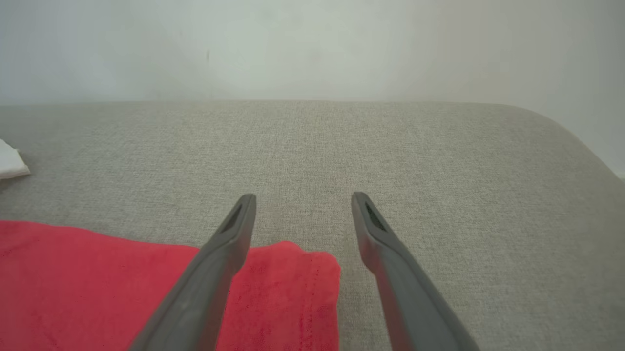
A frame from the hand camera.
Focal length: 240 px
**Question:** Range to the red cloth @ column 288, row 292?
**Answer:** Around 0.127 metres.

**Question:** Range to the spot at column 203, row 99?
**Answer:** Around 0.442 metres.

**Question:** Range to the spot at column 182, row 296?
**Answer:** Around 0.061 metres.

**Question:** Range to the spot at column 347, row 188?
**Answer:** Around 0.185 metres.

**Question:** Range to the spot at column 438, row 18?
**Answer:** Around 0.338 metres.

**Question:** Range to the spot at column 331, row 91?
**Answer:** Around 0.425 metres.

